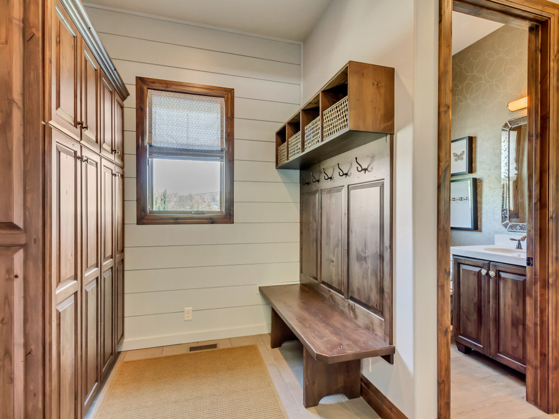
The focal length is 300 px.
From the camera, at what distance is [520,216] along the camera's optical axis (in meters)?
2.62

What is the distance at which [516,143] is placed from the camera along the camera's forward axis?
265 centimetres

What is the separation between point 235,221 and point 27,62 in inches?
76.4

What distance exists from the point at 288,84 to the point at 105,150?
6.14 feet

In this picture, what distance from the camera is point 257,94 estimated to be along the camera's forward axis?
9.86ft

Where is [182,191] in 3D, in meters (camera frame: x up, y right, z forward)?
(0.17, -0.92, 2.86)

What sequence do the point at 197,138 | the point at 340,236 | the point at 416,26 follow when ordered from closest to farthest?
the point at 416,26 < the point at 340,236 < the point at 197,138

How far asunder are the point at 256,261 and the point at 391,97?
193cm

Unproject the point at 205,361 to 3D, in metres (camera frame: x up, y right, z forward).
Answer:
(-1.24, -0.61, 2.48)

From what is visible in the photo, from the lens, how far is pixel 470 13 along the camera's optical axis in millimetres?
1758

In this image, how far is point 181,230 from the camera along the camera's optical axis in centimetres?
280

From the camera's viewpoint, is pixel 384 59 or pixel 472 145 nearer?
pixel 384 59

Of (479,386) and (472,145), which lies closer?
(479,386)

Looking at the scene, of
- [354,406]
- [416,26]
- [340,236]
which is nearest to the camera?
[416,26]

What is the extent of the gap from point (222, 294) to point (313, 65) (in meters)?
2.37

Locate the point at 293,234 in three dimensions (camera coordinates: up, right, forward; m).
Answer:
(-0.26, 0.15, 3.11)

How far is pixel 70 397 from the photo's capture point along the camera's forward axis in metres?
1.51

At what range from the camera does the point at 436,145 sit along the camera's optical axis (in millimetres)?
1613

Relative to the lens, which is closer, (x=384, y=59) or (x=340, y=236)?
(x=384, y=59)

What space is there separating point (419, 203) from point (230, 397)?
1713mm

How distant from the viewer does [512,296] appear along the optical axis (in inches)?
83.4

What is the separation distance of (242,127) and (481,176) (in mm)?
2441

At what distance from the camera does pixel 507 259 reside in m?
2.12
